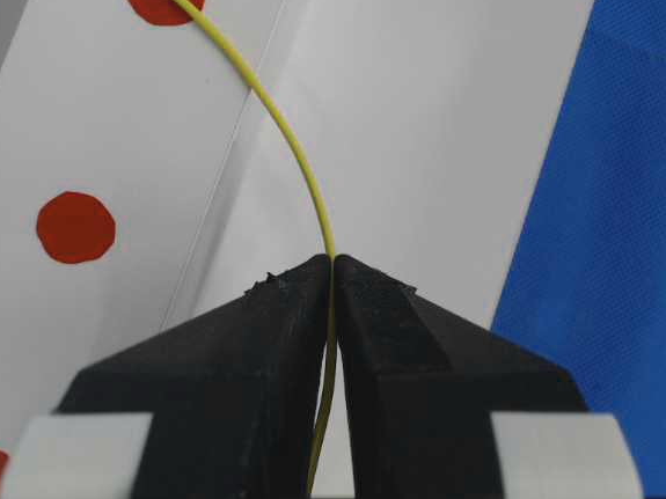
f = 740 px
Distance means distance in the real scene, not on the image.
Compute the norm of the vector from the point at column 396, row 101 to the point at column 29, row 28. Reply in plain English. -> Somewhere around 0.093m.
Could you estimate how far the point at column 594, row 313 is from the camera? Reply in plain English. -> Roughly 0.219m from the viewpoint.
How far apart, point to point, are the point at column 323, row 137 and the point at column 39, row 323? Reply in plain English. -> Around 0.084m, point to point.
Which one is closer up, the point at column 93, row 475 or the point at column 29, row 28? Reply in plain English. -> It looks like the point at column 93, row 475 is nearer.
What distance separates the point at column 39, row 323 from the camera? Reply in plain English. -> The depth is 0.162m.
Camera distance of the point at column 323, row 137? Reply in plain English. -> About 0.194m from the camera.
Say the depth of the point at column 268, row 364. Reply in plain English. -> 0.080m.
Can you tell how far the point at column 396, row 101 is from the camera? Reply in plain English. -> It's 0.199m away.
